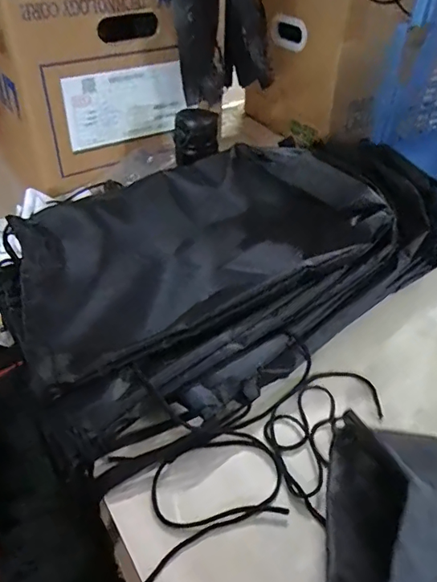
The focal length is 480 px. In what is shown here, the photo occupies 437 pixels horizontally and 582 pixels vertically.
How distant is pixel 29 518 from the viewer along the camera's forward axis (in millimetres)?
762

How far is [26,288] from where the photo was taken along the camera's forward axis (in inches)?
19.84

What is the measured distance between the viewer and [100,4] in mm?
583

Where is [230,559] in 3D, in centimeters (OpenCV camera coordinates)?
(0.9, 20.3, 36.4)

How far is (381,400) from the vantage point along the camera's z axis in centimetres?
47.6

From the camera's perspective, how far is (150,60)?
0.662 m

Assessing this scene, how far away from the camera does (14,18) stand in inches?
22.89

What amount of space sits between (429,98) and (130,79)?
51.2 centimetres

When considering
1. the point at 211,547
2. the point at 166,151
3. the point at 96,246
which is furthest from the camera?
the point at 166,151

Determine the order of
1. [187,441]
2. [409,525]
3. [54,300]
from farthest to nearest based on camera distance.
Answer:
[54,300] → [187,441] → [409,525]

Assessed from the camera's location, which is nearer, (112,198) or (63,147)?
(112,198)

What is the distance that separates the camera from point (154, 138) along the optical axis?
0.720 meters

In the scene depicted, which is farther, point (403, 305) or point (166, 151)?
point (166, 151)

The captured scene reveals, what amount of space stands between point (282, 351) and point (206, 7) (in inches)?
18.49

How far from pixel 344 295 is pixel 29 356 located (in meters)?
0.331

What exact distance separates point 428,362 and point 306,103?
1.852 ft

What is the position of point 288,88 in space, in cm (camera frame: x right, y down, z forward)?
(13.1, -37.7, 88.5)

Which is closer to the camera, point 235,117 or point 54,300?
point 54,300

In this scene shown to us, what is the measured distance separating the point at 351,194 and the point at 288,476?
32.1 cm

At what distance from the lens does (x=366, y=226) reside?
0.519 meters

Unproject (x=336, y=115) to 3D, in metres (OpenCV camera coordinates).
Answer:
(0.211, -0.312, 0.849)

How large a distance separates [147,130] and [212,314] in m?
0.372

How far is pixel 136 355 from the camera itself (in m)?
0.448
